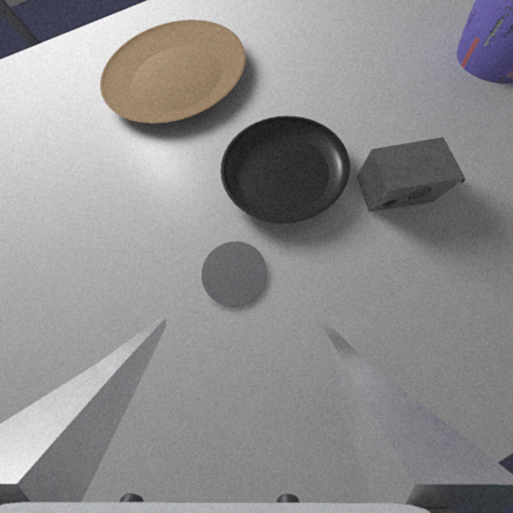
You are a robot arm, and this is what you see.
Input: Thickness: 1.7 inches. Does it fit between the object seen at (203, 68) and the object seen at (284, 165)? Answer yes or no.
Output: yes
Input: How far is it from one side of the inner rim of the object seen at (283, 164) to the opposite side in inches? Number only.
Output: 7.0
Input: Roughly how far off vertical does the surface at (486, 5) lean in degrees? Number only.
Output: 6
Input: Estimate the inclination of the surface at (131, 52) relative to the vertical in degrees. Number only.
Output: 69
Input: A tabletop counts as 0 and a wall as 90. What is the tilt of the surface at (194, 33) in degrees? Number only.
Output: 20
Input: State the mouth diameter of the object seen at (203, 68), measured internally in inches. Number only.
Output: 10.7
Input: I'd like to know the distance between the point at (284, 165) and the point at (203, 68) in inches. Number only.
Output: 11.2
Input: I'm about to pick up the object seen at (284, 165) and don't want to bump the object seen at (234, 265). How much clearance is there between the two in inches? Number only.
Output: 1.4
